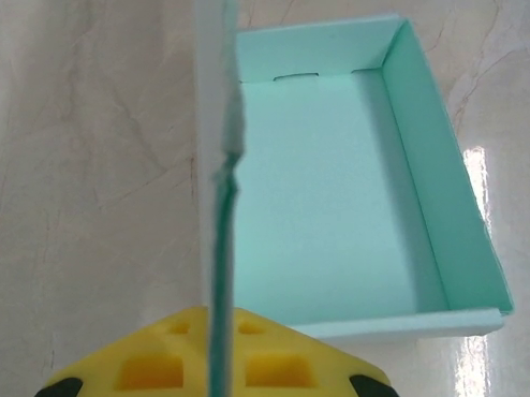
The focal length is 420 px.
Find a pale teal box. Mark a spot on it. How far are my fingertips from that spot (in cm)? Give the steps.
Where the fingertips would meet: pixel (214, 332), depth ≈ 9.3 cm
Pale teal box: pixel (363, 241), depth ≈ 20.6 cm
Forward = object depth - fingertip depth = 20.6 - 9.3 = 11.3 cm
Right of the fingertips ≈ 7.4 cm
Down from the fingertips ≈ -0.2 cm
Straight-line distance = √(forward² + right² + down²) = √(11.3² + 7.4² + (-0.2)²) = 13.5 cm
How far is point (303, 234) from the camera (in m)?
0.21
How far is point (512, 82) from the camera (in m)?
0.23
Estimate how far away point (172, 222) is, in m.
0.23
